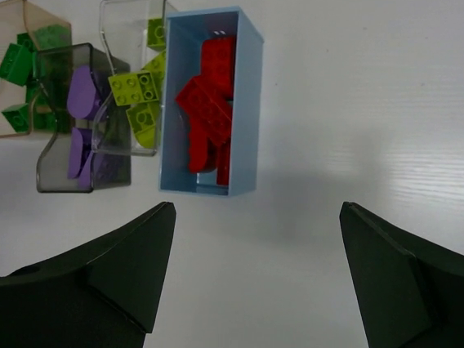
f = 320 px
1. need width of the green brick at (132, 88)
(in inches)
1.2 inches.
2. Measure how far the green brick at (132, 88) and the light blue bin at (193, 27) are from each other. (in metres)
0.093 metres.
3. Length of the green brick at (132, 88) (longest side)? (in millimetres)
46 millimetres.
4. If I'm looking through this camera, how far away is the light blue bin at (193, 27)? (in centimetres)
31.4 centimetres.
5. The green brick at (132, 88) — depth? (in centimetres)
34.2 centimetres.
